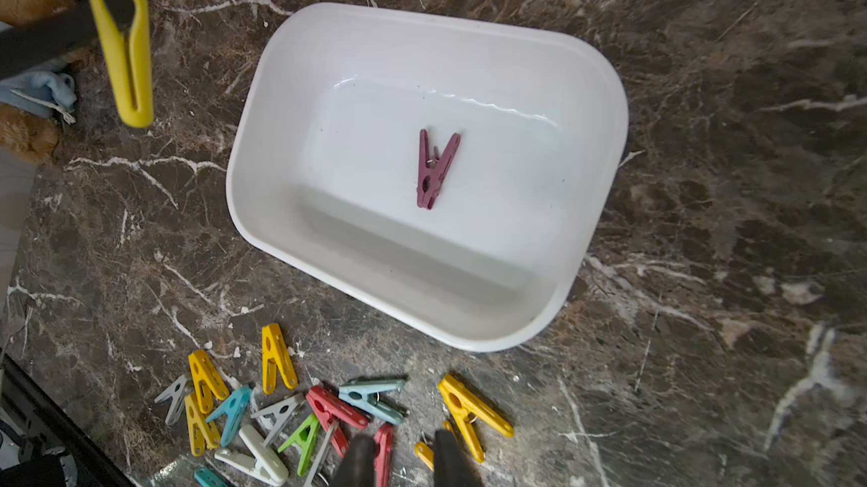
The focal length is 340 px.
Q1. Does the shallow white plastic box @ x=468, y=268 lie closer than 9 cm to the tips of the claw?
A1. No

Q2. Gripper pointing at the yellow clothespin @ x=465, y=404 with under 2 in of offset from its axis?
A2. No

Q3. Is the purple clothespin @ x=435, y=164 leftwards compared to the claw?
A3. No

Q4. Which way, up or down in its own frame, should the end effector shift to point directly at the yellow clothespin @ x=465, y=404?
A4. Down

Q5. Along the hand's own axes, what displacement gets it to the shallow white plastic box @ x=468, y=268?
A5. 4.7 cm to the right, 2.8 cm down, 15.5 cm forward

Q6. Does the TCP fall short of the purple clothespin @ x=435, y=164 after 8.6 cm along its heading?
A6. Yes

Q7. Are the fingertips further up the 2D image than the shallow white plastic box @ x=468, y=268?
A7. No

